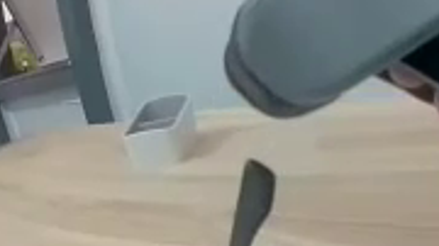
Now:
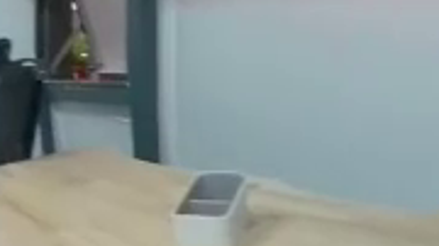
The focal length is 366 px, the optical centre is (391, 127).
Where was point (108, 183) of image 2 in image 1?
[64, 147]
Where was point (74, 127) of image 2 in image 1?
[26, 119]
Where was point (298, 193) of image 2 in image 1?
[246, 114]
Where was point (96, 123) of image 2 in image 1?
[47, 110]
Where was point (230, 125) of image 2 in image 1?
[177, 80]
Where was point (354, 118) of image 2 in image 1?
hidden
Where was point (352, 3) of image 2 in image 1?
out of view
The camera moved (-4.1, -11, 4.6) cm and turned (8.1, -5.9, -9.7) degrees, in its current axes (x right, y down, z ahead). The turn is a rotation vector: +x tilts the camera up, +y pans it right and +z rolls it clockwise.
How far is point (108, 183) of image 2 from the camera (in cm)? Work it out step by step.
Same point in image 1: (64, 147)
Lens distortion: too large to triangulate
Depth by eye ≈ 75.6 cm
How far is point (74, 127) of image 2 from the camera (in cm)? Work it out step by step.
Same point in image 1: (26, 119)
Lens distortion: too large to triangulate
Depth by eye ≈ 165.7 cm
